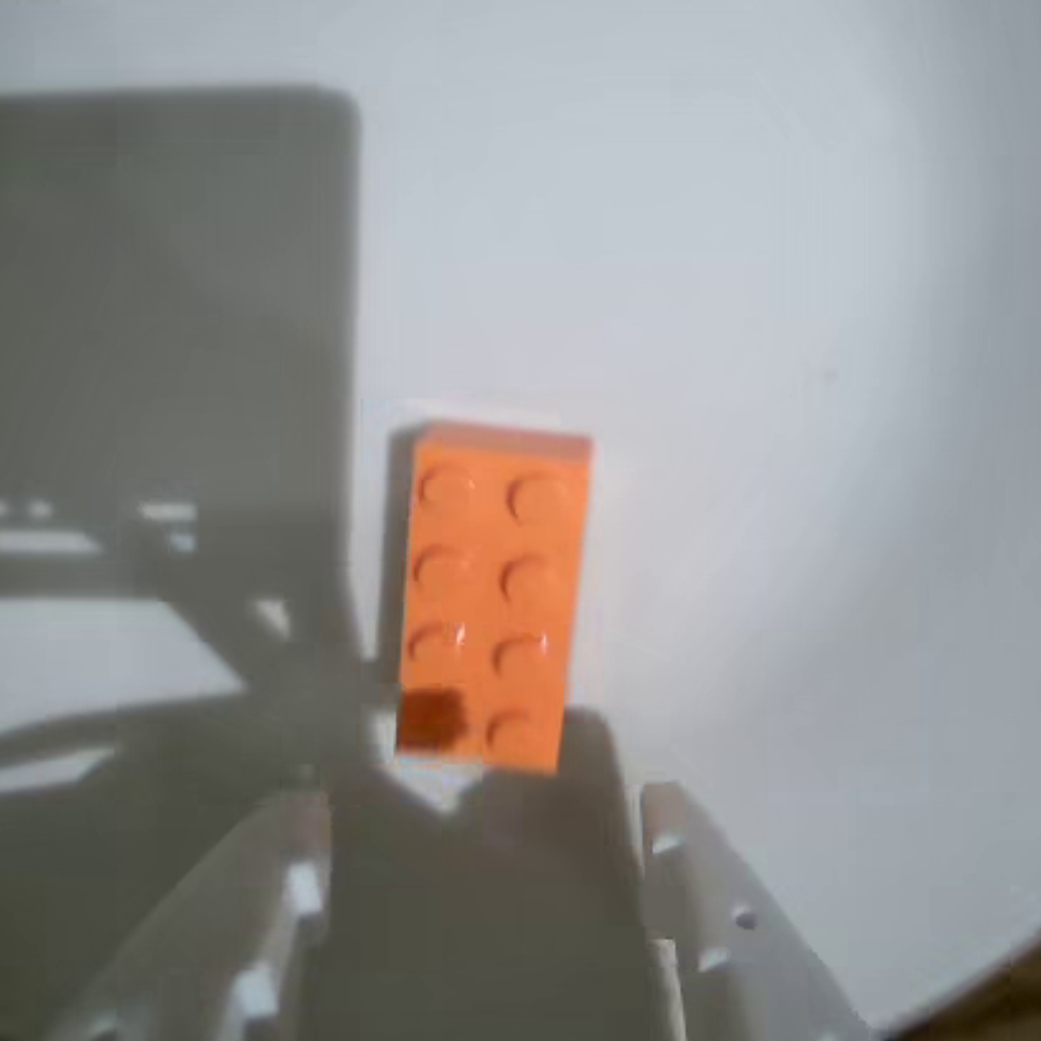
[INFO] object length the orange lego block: 3.9 cm
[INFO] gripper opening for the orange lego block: 2.0 cm
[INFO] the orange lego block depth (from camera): 10.2 cm
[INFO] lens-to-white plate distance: 10.2 cm
